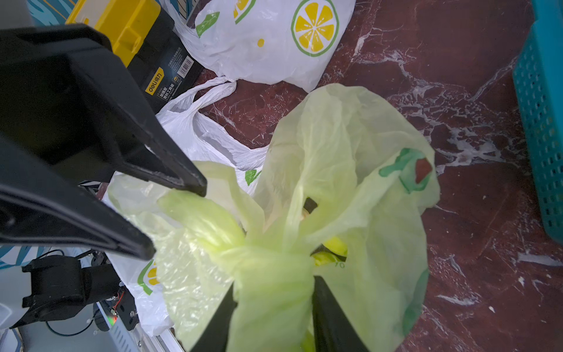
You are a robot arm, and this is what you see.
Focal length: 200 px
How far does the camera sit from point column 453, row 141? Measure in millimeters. 253 mm
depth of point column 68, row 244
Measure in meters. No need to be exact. 0.09 m
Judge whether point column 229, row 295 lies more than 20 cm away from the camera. no
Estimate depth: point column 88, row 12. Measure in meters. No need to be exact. 0.34 m
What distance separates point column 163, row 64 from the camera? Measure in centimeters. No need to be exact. 39 cm
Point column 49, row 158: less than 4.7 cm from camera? no
